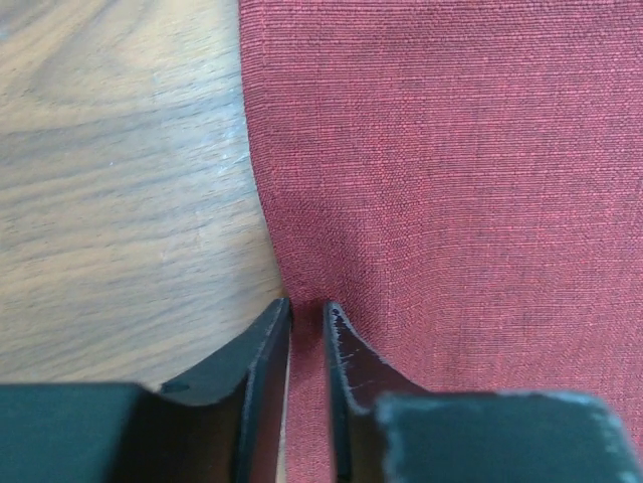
Query: In this photo, does the spot at (550, 328) lie less than 80 millimeters from the point the shot was taken from? (Y/N)
Result: N.
Query: Find the real distance, not the image one, between the spot at (569, 370) and the spot at (320, 411).
Result: 104 millimeters.
Query: Estimate the real-world distance between the spot at (512, 312) and the spot at (543, 233).
Result: 32 millimeters.
Query: So is the spot at (143, 325) further from the camera than 98 millimeters, would you say? (Y/N)
Result: Y.
Query: How far is the spot at (543, 233) from me, looking through this camera?
Result: 144 millimeters.
Query: Compare the depth of the spot at (314, 115) and the spot at (569, 370). Which is farther?
Result: The spot at (569, 370).
Query: What's the camera's distance to the spot at (512, 312)?
Result: 153 millimeters.
